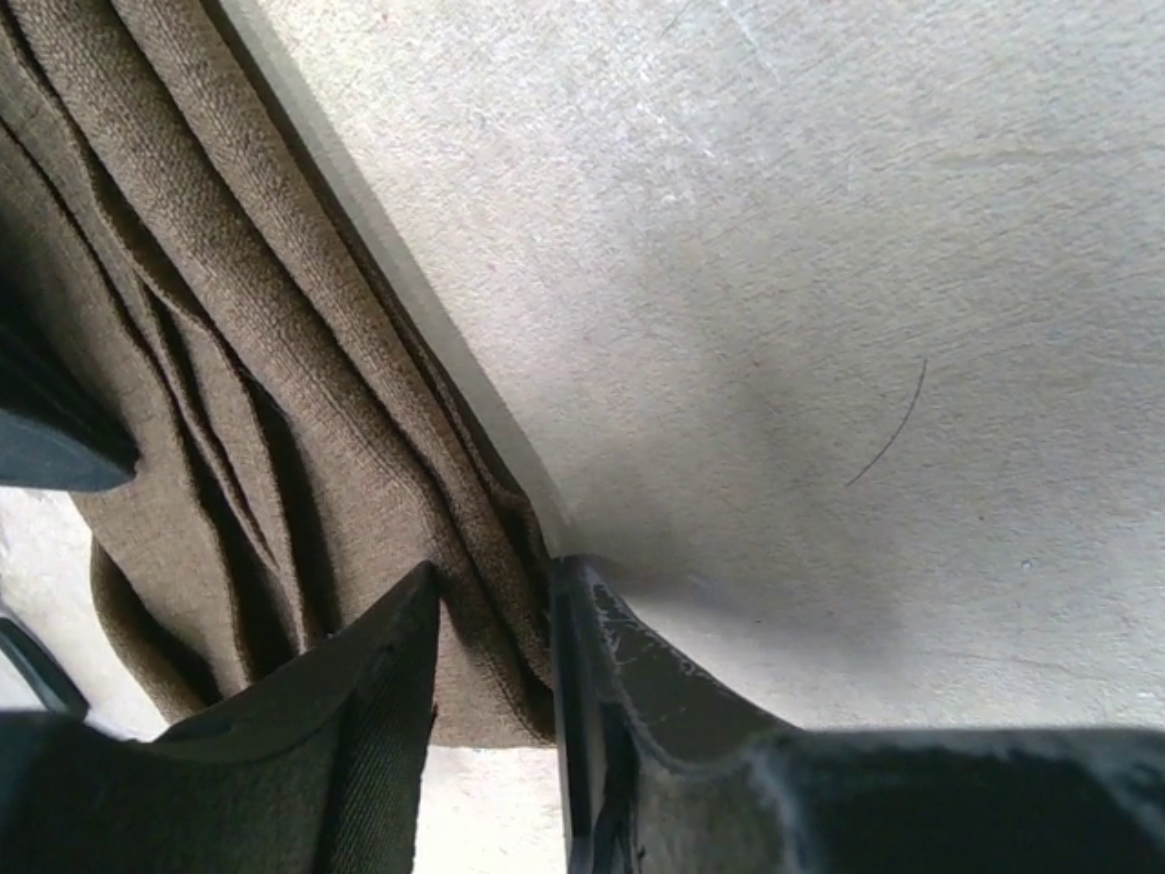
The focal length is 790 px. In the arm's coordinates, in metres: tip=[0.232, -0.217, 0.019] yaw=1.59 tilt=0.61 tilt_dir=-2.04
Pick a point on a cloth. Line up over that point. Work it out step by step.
Cloth: pixel (73, 110)
Where the gripper would land: (507, 576)
Gap right in the picture: about -0.092 m
Gap up in the picture: about 0.076 m
Picture right, in the arm's axes = (cos(yaw), sin(yaw)) = (cos(1.59), sin(1.59)) = (-0.019, 1.000)
Picture up, in the arm's axes = (-sin(yaw), cos(yaw)) = (-1.000, -0.019)
Move = gap right * picture right + gap up * picture up = -0.092 * (-0.019, 1.000) + 0.076 * (-1.000, -0.019) = (-0.074, -0.093) m
New position = tip + move = (0.232, -0.217) + (-0.074, -0.093) = (0.158, -0.310) m
Distance to move = sqrt((-0.074)^2 + (-0.093)^2) = 0.119 m
Already lined up (within 0.02 m)? 0.119 >= 0.02, so no
